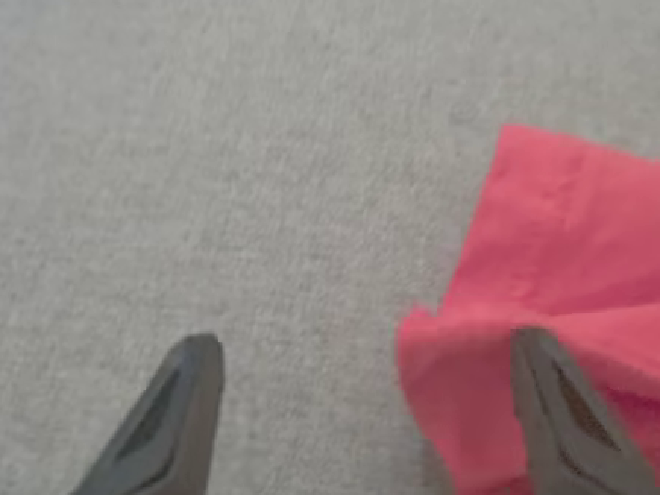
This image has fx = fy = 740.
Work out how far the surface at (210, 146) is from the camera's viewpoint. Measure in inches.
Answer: 7.3 inches
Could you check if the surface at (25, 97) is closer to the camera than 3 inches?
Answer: no
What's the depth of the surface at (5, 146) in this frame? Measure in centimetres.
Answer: 18.7 centimetres
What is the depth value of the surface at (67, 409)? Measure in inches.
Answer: 5.5 inches
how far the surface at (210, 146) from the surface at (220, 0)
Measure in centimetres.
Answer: 6.7 centimetres
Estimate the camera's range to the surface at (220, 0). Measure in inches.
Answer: 9.0 inches
